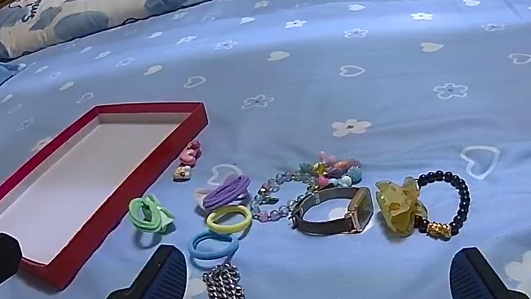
- width across the watch: 64 millimeters
- depth reading for the watch: 289 millimeters
